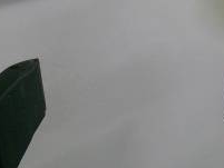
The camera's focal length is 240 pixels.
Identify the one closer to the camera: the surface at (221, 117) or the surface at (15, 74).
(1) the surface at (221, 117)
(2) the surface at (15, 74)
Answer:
2
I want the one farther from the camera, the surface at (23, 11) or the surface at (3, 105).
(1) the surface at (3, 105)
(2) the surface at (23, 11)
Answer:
2
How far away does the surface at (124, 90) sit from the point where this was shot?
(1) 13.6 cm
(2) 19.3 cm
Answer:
2
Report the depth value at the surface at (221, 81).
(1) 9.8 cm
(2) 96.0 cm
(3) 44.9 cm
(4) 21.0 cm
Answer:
4
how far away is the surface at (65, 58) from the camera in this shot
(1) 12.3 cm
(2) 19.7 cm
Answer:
2
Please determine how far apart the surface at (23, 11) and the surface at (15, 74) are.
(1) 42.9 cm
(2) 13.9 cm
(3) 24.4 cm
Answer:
2
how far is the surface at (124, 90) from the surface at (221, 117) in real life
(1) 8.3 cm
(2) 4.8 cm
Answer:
1
